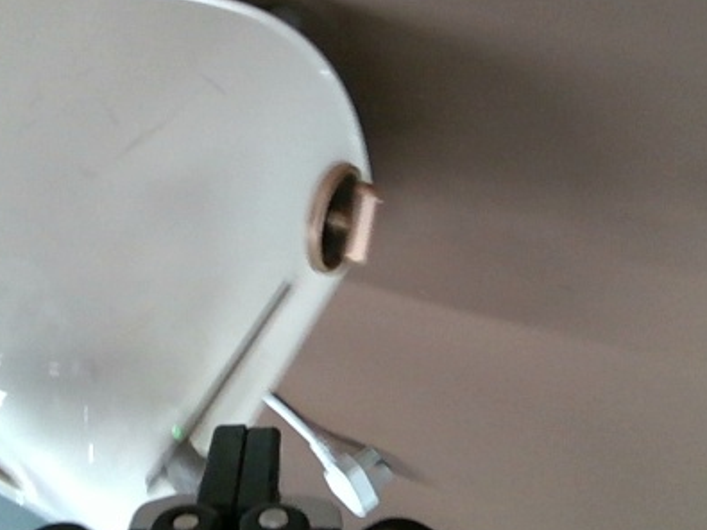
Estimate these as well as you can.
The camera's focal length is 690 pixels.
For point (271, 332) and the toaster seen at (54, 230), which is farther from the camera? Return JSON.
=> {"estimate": "point (271, 332)"}
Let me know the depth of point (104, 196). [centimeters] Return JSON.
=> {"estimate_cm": 17.5}
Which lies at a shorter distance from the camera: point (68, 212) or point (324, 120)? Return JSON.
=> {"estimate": "point (68, 212)"}
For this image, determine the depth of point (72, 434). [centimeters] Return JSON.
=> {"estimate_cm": 16.2}
